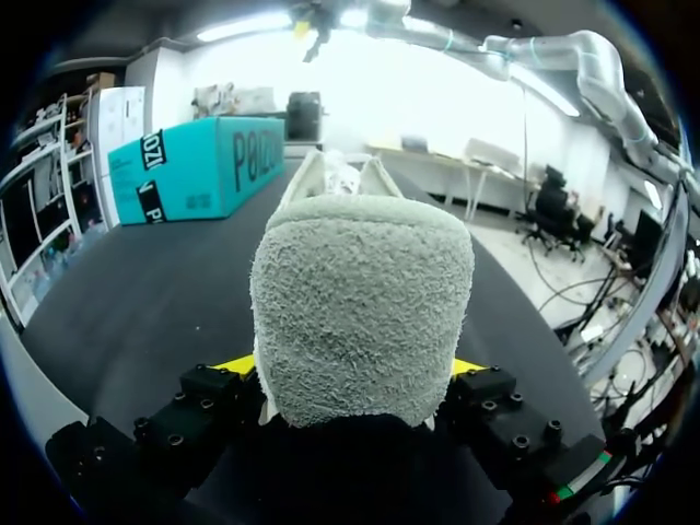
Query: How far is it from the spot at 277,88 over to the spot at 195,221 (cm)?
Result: 297.5
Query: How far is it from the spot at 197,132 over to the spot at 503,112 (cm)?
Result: 400.3
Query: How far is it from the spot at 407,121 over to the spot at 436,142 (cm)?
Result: 50.4
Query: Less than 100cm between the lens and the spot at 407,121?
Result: no
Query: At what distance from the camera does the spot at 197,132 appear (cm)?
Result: 22.7
